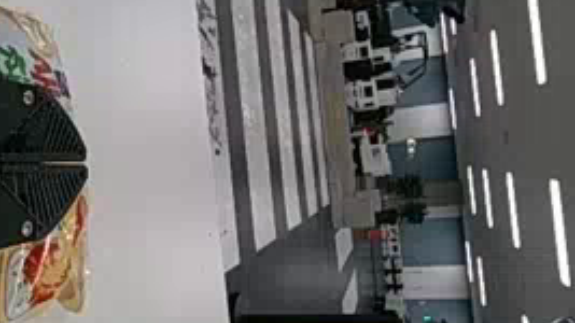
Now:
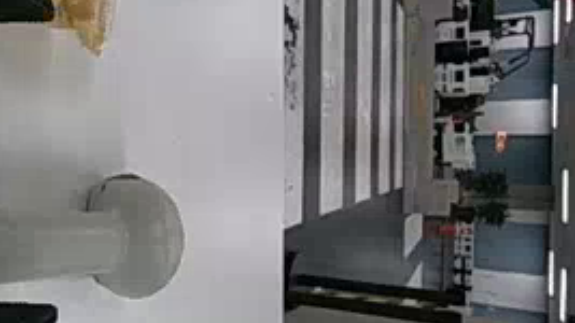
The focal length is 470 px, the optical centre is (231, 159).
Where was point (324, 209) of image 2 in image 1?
[259, 245]
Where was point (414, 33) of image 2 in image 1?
[323, 58]
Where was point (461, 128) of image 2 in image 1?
[376, 139]
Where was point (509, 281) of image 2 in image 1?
[434, 273]
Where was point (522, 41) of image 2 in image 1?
[418, 53]
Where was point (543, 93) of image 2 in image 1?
[442, 97]
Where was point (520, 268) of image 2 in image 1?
[442, 260]
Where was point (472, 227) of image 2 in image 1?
[396, 227]
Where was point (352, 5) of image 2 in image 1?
[263, 42]
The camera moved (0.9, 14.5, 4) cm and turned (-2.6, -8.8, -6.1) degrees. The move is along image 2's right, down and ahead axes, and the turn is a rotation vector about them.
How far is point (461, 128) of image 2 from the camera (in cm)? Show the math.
In image 1: (376, 139)
Lens distortion: small
With the camera's turn undone = (376, 139) rotated by (2.6, 8.8, 6.1) degrees = (463, 136)
Disparity in y = 136 − 128 = 8 px, too small to triangulate
Depth by eye ≈ 841.2 cm
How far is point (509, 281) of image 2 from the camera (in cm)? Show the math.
In image 1: (434, 273)
Lens distortion: small
With the camera's turn undone = (434, 273) rotated by (2.6, 8.8, 6.1) degrees = (510, 285)
Disparity in y = 285 − 281 = 4 px, too small to triangulate
Depth by eye ≈ 1245.6 cm
